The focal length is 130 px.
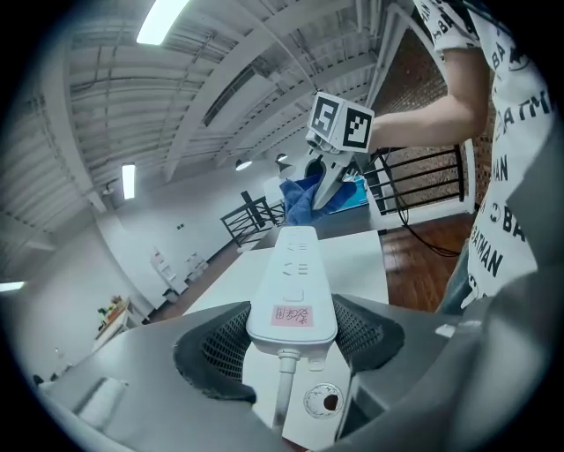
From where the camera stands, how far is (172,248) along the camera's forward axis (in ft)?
9.277

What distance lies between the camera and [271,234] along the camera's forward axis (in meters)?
0.979

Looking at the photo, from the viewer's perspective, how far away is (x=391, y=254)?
1.138m

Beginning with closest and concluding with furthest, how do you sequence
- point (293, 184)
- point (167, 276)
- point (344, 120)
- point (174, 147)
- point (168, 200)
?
1. point (344, 120)
2. point (293, 184)
3. point (174, 147)
4. point (167, 276)
5. point (168, 200)

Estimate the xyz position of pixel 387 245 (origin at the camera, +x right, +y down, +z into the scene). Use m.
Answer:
(1.137, 0.204, 1.268)

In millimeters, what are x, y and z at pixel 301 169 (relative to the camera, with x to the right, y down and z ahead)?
(34, -122, 262)

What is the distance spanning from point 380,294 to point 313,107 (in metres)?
0.388

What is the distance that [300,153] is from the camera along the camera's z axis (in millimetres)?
4782

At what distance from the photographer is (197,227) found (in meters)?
3.485

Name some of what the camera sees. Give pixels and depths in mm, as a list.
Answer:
- power strip [293, 286]: 109 mm

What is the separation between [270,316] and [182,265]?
159.82 inches

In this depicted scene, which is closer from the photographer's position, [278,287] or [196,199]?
[278,287]

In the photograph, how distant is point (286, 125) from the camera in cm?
395.1

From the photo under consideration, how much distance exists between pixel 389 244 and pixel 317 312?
5.369 feet

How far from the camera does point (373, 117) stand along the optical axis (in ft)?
0.440

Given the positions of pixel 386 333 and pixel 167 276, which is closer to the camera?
pixel 386 333

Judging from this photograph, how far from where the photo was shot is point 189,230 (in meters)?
3.299

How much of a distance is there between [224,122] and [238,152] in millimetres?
2304
